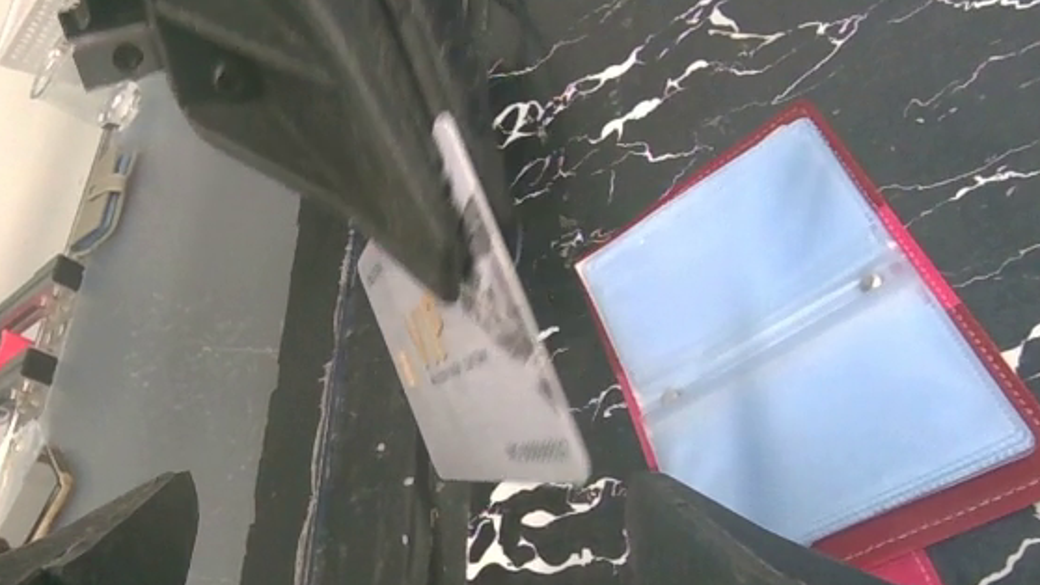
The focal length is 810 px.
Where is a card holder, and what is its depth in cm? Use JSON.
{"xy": [822, 407], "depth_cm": 24.0}
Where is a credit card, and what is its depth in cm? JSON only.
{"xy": [470, 358], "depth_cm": 12.6}
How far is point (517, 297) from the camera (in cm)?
11.1
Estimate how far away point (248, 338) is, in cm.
52.3
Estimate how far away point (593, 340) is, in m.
0.322
